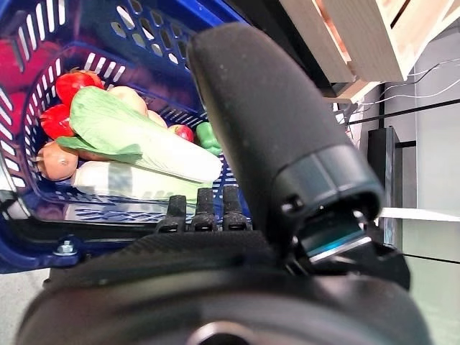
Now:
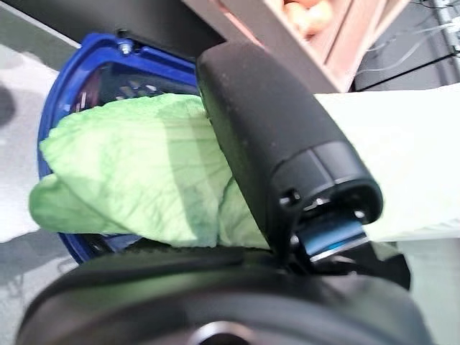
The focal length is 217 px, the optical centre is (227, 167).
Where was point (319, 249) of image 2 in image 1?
moved
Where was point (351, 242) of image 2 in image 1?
on the gripper
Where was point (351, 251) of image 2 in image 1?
on the gripper
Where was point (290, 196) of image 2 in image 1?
on the gripper
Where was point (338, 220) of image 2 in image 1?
on the gripper
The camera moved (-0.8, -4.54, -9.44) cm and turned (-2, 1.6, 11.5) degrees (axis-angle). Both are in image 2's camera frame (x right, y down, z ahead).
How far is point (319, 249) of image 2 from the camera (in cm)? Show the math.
In image 1: it moved, so can't triangulate
Estimated depth ≈ 5.3 cm
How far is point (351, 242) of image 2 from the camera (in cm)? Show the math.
In image 1: it moves with the camera, so can't triangulate
Estimated depth ≈ 5.3 cm
